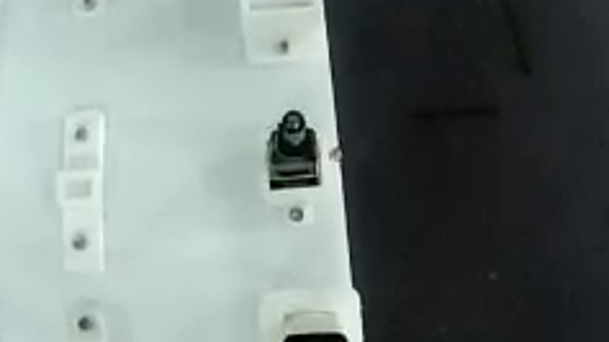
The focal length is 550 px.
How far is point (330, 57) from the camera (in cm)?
21.2
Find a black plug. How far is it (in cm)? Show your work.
Pixel: (296, 147)
Edges: (289, 111), (295, 186)
Size in the image = sqrt((295 - 289)**2 + (186 - 111)**2) = 75 px
True size ~ 2.4 cm
Depth = focal length * true size / size in the image = 550 * 2.4 / 75 = 17.6 cm
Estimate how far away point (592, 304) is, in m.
0.202
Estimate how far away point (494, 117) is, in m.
0.214
